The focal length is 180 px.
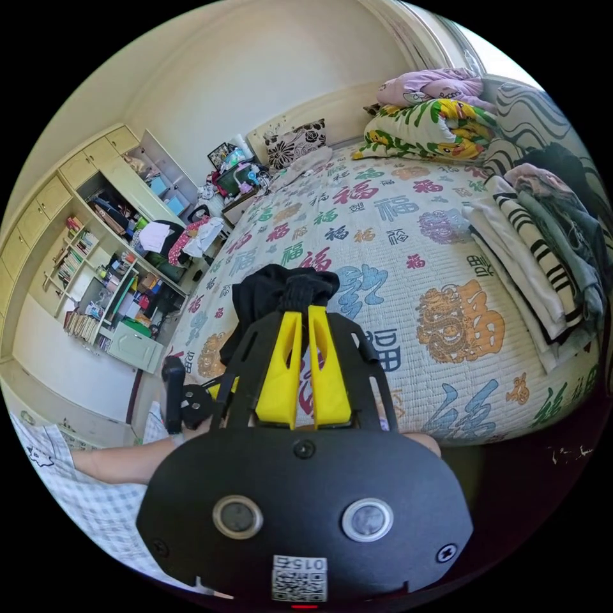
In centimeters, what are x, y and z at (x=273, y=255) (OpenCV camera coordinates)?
(-13.8, -21.7, 67.5)

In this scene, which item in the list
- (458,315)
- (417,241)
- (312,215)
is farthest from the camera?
(312,215)

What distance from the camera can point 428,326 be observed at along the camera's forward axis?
29.2 cm

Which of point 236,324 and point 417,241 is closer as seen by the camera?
point 417,241

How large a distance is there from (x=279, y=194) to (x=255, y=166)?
0.895 meters

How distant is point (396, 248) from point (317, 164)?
1.267 metres

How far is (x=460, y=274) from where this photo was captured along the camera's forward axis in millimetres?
303

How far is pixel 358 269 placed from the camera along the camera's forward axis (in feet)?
1.448

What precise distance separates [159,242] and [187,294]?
3.166ft

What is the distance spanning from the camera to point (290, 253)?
62.7 cm

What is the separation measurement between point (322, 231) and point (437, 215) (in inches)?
15.19

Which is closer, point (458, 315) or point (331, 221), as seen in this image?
point (458, 315)

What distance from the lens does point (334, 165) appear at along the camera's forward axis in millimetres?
1020

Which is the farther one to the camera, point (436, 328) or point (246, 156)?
point (246, 156)

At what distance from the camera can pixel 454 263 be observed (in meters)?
0.321

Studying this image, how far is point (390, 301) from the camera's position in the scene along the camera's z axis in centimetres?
35.5

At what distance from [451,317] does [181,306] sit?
274.3cm

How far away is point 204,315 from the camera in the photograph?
0.701 meters

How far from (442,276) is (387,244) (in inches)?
6.77

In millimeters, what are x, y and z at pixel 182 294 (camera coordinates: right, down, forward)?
(-1753, -228, 2120)

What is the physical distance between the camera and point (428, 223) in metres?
0.410

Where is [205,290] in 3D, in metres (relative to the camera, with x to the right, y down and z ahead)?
(-0.528, -0.101, 0.831)

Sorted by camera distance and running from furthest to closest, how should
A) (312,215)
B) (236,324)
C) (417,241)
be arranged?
1. (312,215)
2. (236,324)
3. (417,241)
